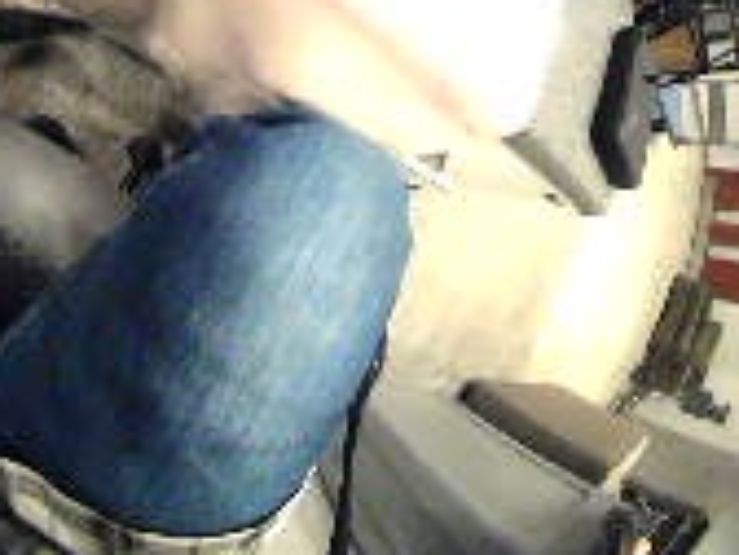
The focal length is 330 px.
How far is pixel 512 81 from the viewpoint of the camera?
0.153 metres

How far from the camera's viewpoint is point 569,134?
0.199 meters

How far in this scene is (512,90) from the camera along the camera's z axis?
0.511 ft

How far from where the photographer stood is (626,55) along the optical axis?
0.640 ft

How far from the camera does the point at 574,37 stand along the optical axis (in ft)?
0.594

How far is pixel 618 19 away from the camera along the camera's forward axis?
20.9 centimetres

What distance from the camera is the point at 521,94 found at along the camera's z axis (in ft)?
0.522
